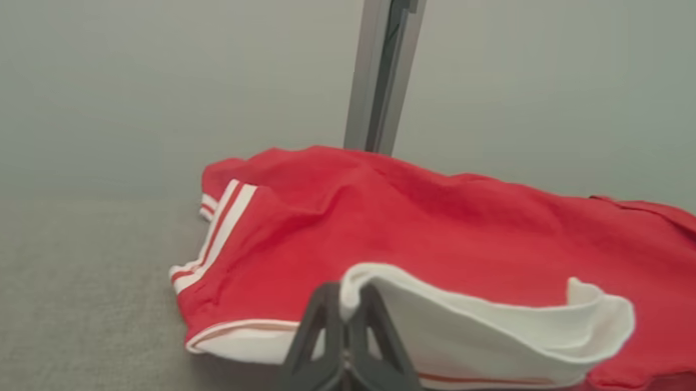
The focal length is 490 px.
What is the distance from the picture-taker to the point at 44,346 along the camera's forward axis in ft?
0.69

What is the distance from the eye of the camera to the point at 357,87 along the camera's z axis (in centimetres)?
63.4

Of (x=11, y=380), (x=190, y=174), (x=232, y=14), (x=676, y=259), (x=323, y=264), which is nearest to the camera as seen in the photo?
(x=11, y=380)

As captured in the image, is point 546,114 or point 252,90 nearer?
point 252,90

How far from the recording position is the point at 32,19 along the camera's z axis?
53.6 centimetres

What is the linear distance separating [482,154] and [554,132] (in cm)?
10.6

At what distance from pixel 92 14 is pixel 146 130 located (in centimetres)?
13.2

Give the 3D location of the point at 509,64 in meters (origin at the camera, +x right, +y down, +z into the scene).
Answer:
(0.207, -0.167, 0.656)

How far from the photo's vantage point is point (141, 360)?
0.21 metres

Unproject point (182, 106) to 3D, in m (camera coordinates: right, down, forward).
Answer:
(-0.196, -0.104, 0.602)

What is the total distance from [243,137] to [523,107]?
37.5cm

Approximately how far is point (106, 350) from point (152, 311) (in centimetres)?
3.2

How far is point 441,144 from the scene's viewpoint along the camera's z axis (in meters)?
0.69

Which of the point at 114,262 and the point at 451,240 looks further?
the point at 451,240

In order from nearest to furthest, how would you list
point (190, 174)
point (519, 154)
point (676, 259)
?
point (676, 259) < point (190, 174) < point (519, 154)

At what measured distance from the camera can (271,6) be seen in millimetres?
571

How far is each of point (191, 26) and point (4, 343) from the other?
43.6 cm

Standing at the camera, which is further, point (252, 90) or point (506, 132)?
point (506, 132)

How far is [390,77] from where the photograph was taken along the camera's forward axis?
64.3 centimetres

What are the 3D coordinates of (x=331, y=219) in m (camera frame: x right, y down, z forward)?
(-0.010, 0.015, 0.308)

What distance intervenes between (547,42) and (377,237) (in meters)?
0.47

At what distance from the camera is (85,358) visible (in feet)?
0.68

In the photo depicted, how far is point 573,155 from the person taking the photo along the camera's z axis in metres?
0.73
